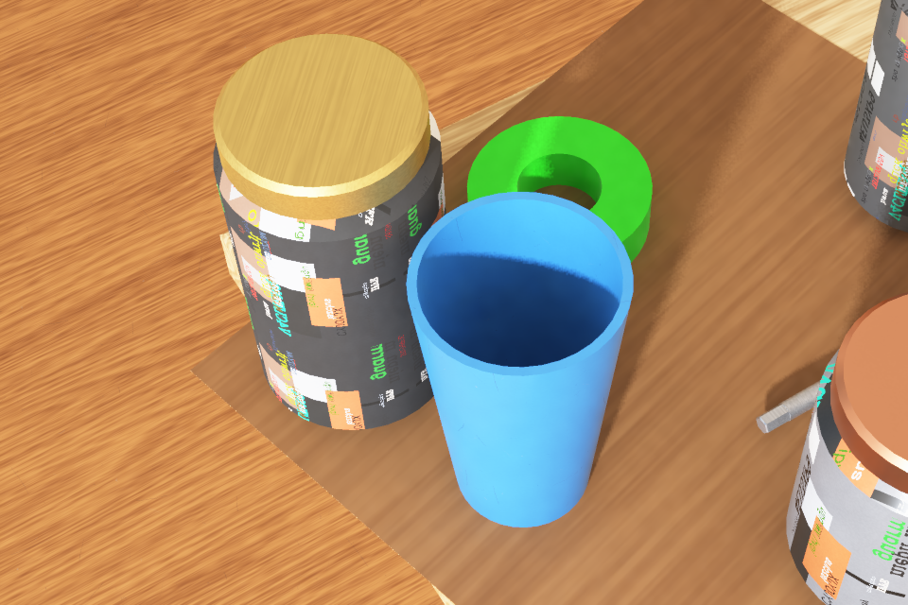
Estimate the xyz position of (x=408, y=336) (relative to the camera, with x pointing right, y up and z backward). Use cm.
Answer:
(-1.5, -1.1, -55.7)

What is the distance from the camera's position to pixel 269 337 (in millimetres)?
564

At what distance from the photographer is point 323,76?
51.4cm

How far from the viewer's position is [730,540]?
56.8cm

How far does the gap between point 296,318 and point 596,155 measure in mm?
159

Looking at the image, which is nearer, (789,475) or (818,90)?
(789,475)

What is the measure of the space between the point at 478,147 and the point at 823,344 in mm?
158

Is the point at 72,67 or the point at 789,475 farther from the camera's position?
the point at 72,67

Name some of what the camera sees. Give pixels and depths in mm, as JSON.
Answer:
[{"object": "cup", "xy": [520, 313], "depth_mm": 555}]

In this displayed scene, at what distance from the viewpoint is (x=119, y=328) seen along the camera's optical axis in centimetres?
164.8

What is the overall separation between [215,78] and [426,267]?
136.8 cm

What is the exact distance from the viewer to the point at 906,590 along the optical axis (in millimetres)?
514

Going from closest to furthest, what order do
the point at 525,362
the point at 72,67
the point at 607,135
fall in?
the point at 525,362 → the point at 607,135 → the point at 72,67

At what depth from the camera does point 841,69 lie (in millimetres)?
688

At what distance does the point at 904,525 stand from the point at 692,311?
0.157 metres

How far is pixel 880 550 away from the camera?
0.501 m

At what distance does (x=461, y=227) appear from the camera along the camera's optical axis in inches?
20.27

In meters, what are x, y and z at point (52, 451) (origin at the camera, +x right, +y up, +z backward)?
(-0.374, -0.139, -1.571)
